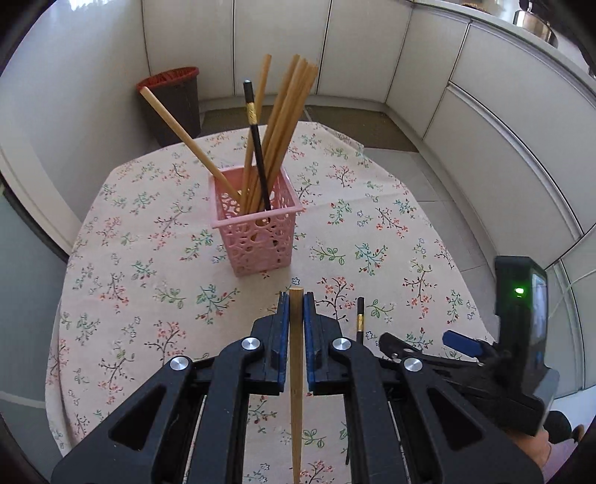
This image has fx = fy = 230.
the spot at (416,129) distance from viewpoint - 34.6 inches
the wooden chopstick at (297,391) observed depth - 4.4 inches
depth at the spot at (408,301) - 10.3 inches
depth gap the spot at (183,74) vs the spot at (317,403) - 19.2 inches
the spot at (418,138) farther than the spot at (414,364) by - 33.3 inches
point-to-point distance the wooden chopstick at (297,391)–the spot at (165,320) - 7.3 inches
